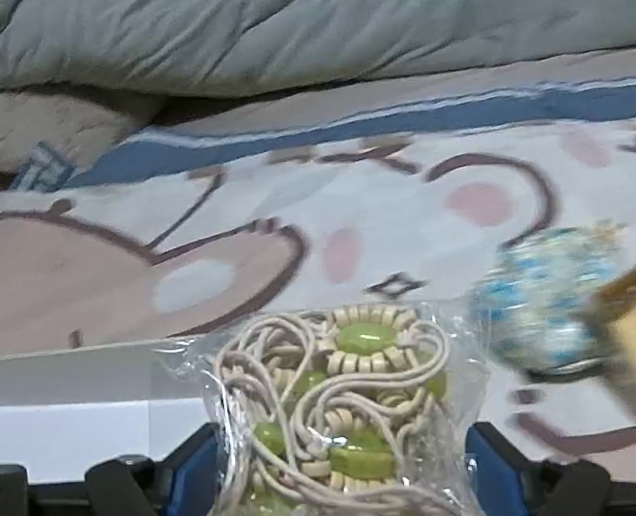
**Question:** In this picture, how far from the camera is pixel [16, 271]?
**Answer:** It's 48.4 cm away.

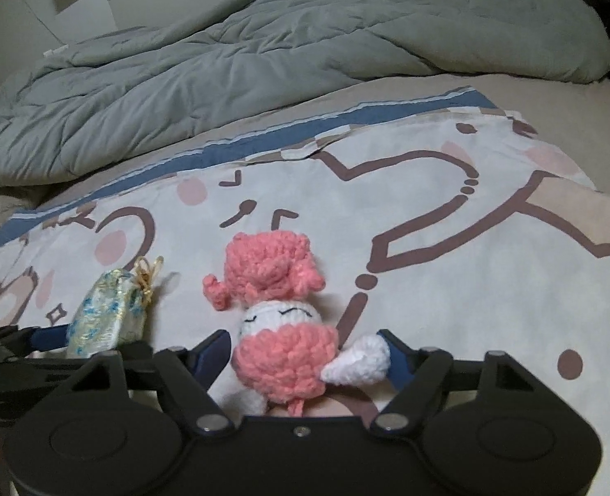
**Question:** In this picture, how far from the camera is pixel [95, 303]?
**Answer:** It's 18.5 cm away.

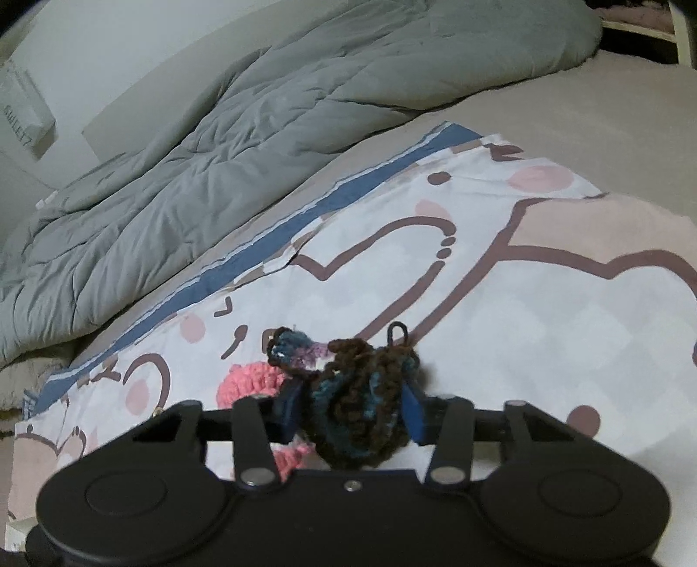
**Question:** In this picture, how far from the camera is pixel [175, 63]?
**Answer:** It's 64.2 cm away.

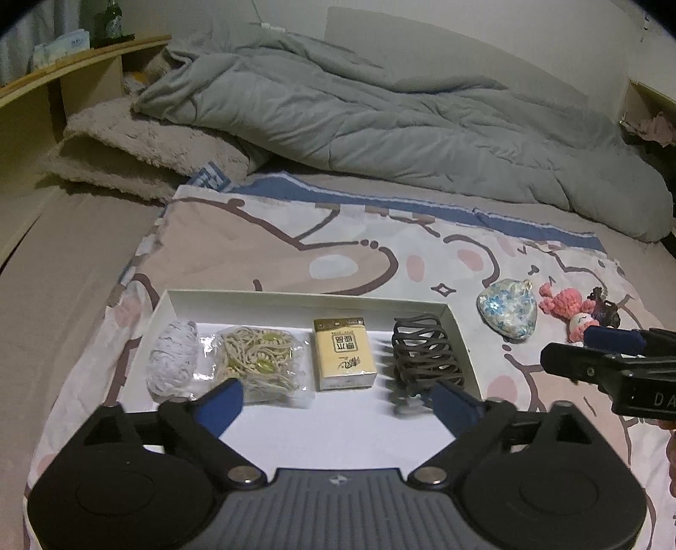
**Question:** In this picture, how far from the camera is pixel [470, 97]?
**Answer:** It's 77.4 cm away.

